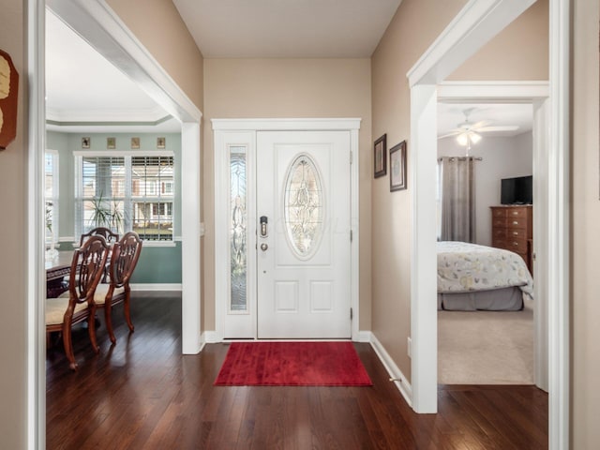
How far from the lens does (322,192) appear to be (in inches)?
140

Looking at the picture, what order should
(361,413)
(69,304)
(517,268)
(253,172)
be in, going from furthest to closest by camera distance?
1. (517,268)
2. (253,172)
3. (69,304)
4. (361,413)

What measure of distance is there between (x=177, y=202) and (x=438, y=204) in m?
5.06

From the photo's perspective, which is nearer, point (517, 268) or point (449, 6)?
point (449, 6)

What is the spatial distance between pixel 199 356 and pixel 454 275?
317cm

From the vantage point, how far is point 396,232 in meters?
2.74

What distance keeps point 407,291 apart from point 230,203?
193cm

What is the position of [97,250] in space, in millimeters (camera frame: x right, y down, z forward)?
(-1782, 227, 3084)

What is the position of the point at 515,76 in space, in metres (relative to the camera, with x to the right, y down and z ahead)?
(1.50, -1.03, 2.43)

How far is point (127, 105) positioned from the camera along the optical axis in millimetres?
5062

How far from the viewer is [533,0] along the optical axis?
1312 millimetres

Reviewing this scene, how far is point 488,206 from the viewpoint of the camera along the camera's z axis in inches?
287

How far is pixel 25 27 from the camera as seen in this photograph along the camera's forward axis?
112cm

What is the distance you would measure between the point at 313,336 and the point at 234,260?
1110mm

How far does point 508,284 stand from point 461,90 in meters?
3.02

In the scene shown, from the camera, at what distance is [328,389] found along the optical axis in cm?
253

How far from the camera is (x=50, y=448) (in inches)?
74.2

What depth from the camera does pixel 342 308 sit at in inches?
140

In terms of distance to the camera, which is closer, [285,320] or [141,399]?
[141,399]

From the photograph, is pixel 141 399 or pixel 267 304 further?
pixel 267 304

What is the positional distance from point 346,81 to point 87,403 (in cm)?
345

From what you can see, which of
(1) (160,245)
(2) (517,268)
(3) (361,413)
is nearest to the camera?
(3) (361,413)

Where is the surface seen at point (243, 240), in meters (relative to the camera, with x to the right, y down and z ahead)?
(-0.58, 0.16, 3.55)
